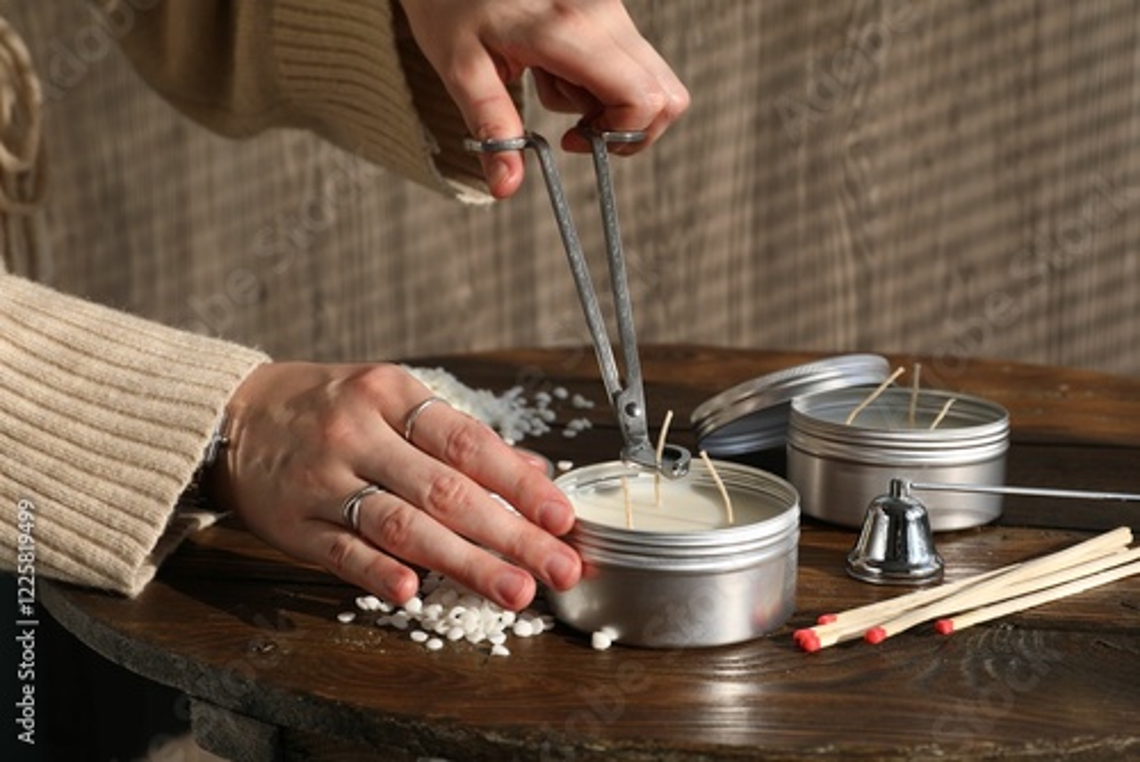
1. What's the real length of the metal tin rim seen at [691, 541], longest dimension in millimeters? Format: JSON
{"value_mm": 75}
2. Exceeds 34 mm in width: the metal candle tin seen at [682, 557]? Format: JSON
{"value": true}
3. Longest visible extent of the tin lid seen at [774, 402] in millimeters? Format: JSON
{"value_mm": 82}
